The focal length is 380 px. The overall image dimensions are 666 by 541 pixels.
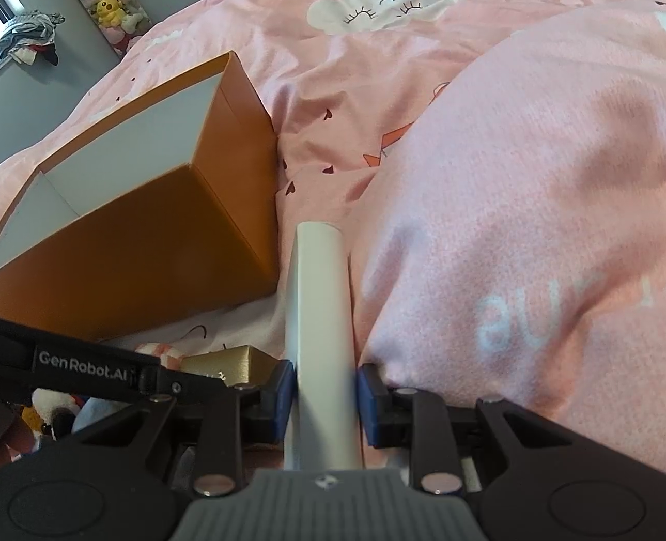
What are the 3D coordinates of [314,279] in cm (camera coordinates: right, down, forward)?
(-0.7, 0.3, 14.3)

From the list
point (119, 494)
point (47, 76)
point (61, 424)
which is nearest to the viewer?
point (119, 494)

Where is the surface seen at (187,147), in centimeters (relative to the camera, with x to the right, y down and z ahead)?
(-15.4, -13.2, 37.8)

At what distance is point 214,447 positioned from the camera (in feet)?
0.217

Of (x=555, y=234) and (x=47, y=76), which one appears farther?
(x=47, y=76)

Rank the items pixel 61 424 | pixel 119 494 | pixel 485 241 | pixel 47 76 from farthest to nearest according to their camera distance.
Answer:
pixel 47 76, pixel 61 424, pixel 485 241, pixel 119 494

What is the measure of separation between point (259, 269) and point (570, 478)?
21.9 cm

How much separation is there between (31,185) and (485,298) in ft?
1.608

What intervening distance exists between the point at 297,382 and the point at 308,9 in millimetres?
550

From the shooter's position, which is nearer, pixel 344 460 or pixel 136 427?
pixel 136 427

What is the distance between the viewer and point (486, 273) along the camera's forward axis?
102 millimetres

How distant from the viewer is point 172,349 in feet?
0.860

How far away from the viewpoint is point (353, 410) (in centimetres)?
11.7

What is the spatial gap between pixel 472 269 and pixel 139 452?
0.310 ft

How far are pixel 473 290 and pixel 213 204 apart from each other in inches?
5.97

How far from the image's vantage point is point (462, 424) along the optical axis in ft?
0.264

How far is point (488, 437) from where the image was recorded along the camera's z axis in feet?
0.235

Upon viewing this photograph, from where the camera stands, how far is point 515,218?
0.326 feet

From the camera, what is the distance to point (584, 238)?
86 mm

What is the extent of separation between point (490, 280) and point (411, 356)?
0.033 m

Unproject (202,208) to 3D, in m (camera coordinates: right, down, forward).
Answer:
(-0.072, -0.035, 0.205)

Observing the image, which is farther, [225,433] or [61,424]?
[61,424]

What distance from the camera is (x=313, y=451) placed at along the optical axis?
108 mm
